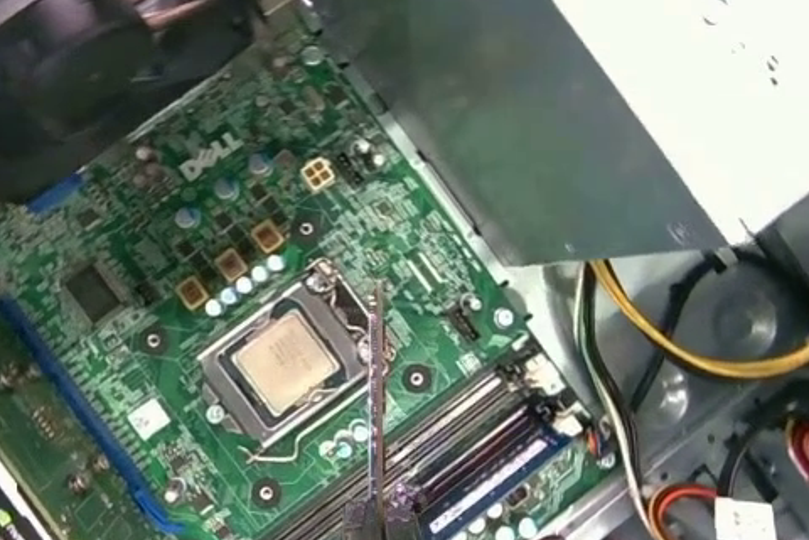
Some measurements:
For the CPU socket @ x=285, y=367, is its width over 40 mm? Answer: Yes.
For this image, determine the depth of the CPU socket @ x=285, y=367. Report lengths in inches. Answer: 10 in.
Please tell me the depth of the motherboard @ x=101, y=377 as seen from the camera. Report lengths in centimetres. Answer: 26 cm.
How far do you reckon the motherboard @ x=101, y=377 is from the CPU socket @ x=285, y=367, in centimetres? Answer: 7 cm.
